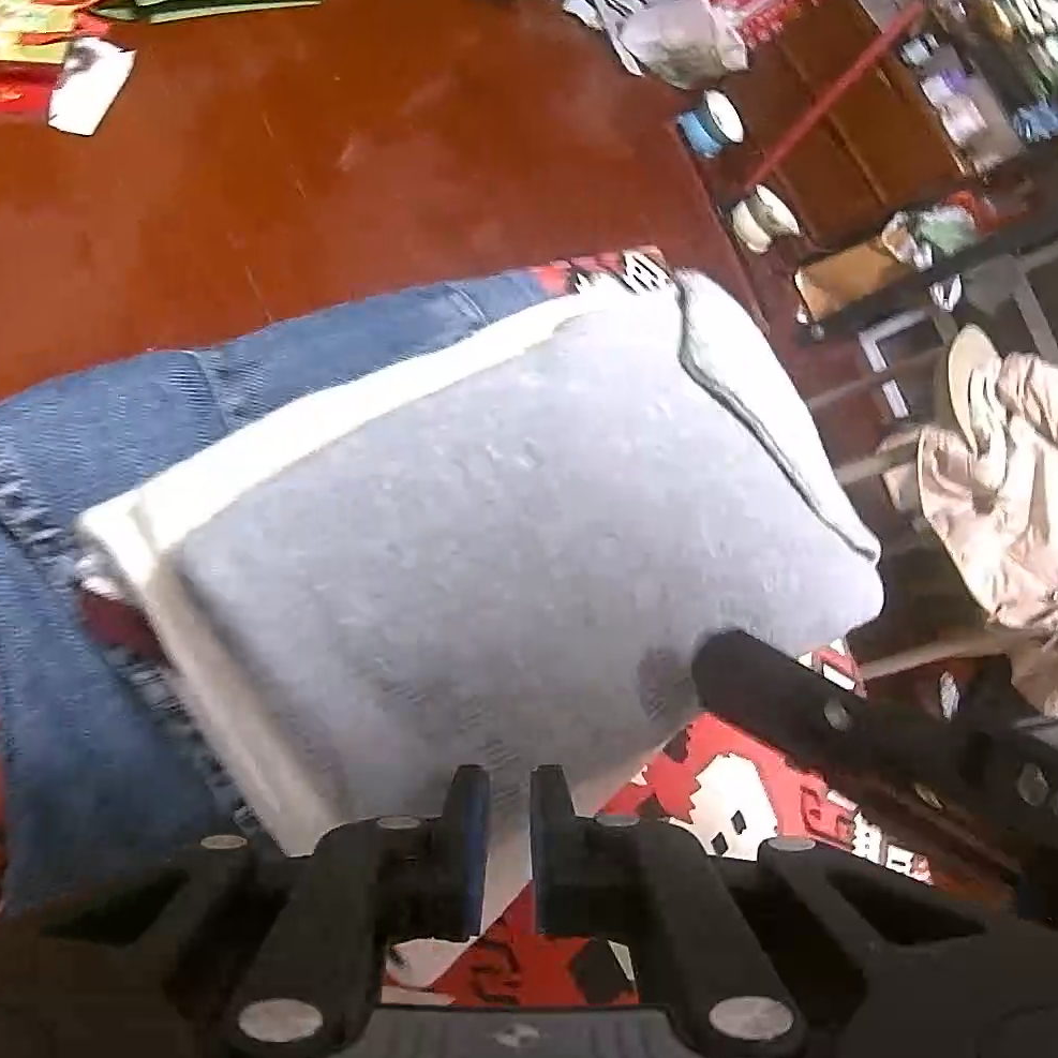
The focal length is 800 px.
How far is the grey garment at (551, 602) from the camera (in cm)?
19.9
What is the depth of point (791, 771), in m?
0.398
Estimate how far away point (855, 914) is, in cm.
7.4
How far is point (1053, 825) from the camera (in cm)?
14.9
